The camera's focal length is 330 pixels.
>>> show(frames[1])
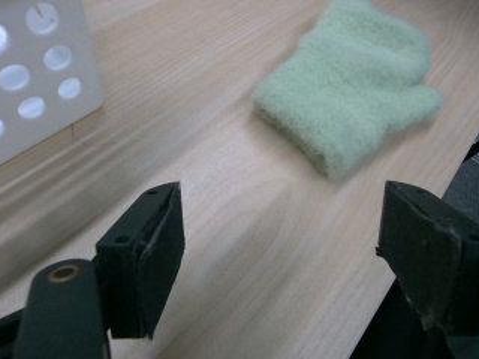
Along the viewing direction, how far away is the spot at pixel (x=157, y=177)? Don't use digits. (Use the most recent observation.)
fourteen centimetres
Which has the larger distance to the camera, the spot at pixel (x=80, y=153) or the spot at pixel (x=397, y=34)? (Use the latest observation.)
the spot at pixel (x=397, y=34)
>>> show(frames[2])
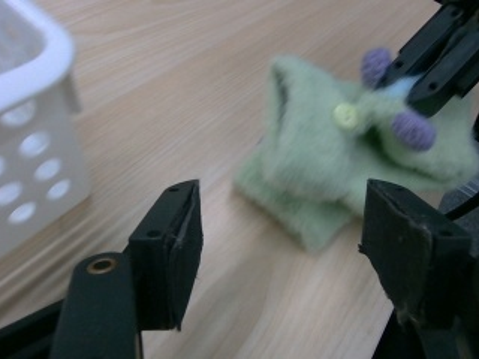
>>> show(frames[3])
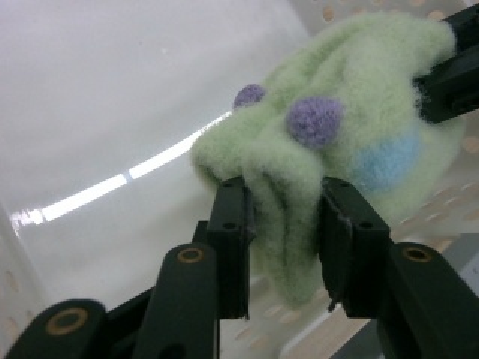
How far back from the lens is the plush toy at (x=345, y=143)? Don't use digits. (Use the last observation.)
nine centimetres
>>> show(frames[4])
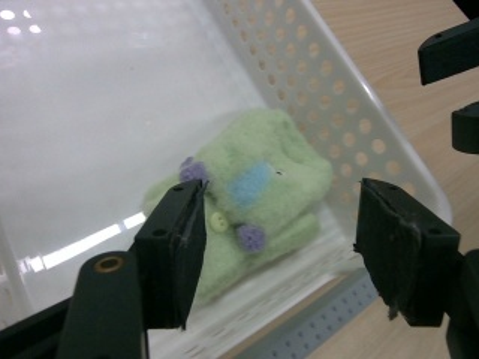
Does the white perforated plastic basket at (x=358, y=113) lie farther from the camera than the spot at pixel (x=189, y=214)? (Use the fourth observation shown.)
yes
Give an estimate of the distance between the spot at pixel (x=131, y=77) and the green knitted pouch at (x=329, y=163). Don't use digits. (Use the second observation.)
fourteen centimetres
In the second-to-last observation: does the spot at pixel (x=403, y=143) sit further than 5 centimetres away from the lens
yes
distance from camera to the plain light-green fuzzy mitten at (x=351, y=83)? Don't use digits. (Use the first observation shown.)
sixteen centimetres
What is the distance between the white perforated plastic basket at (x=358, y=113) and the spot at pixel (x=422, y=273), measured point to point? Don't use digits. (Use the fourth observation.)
fifteen centimetres
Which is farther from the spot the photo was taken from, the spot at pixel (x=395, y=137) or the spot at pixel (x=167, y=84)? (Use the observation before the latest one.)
the spot at pixel (x=167, y=84)
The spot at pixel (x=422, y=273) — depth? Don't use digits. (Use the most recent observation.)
seven centimetres
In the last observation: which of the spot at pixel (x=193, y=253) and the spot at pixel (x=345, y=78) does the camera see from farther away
the spot at pixel (x=345, y=78)
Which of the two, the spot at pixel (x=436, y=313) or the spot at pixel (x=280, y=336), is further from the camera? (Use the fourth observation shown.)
the spot at pixel (x=280, y=336)
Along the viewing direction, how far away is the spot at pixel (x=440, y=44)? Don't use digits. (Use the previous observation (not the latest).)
eleven centimetres
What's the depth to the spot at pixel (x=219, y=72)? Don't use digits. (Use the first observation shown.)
seventeen centimetres
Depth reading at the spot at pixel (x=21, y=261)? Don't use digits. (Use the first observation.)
twelve centimetres
